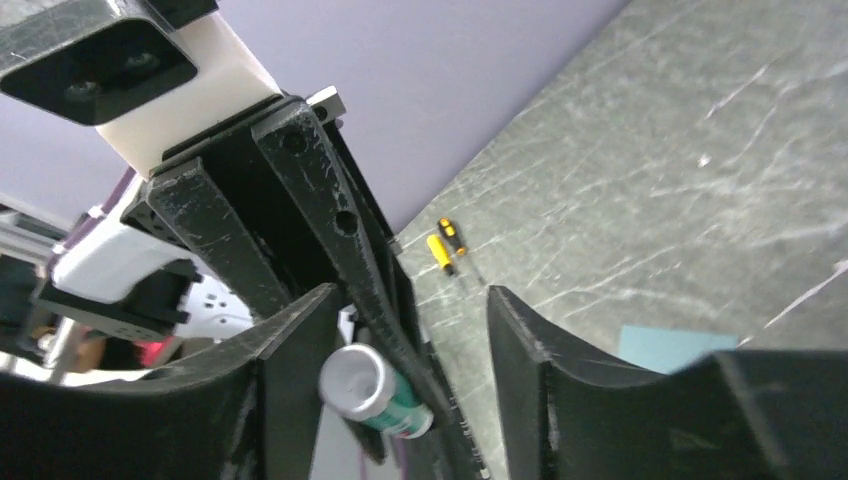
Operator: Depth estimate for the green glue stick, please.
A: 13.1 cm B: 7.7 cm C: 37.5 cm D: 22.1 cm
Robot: A
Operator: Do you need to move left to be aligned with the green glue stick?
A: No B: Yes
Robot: B
